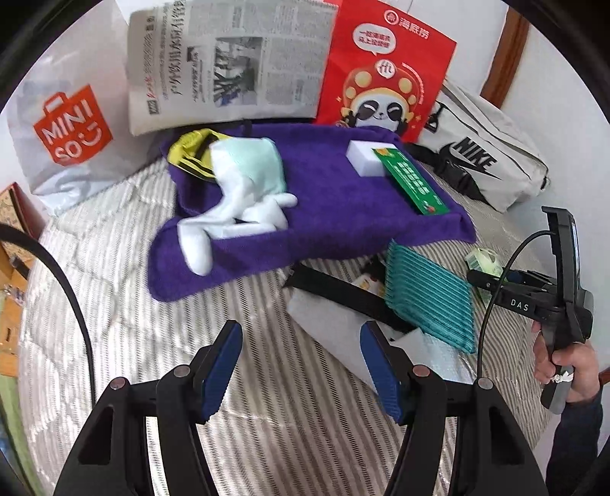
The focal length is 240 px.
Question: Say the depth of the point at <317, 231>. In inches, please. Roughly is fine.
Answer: 7

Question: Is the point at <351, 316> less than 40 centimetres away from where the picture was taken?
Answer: Yep

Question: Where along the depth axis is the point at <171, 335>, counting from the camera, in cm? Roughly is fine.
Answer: 15

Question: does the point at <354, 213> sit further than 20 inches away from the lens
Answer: Nope

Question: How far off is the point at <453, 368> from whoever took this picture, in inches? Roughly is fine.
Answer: 7

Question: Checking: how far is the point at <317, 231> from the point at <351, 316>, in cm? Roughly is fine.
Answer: 8

